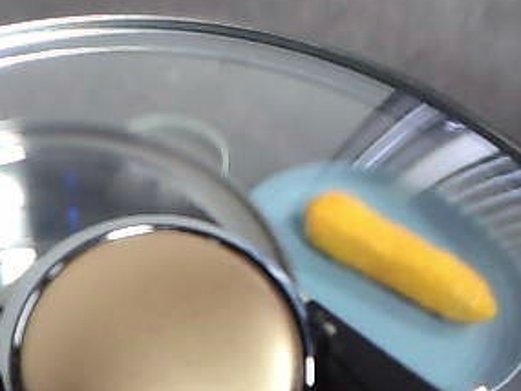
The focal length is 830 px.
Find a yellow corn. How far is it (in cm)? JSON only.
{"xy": [348, 231], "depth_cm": 55.5}
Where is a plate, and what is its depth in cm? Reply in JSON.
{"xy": [461, 359], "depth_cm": 52.2}
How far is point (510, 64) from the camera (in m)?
0.725
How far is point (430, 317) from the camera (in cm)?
54.5
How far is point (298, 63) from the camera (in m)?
0.191
